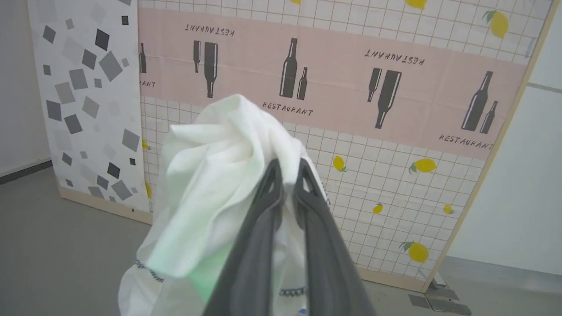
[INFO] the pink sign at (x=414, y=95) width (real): 11 inches
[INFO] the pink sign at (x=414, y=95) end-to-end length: 48 inches
